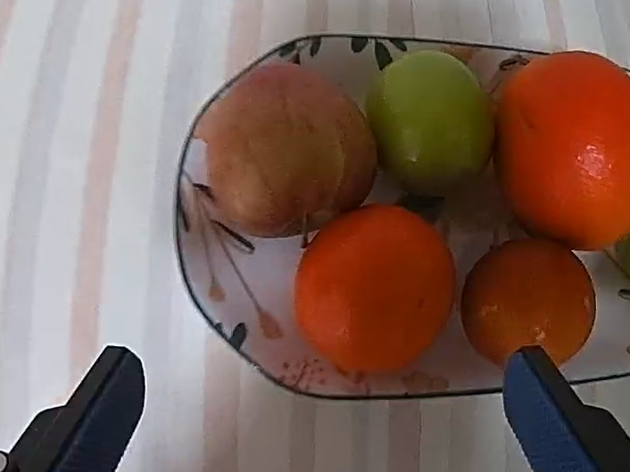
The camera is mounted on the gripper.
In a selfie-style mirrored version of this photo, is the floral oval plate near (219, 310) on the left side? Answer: no
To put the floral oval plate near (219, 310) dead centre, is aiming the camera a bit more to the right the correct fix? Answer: no
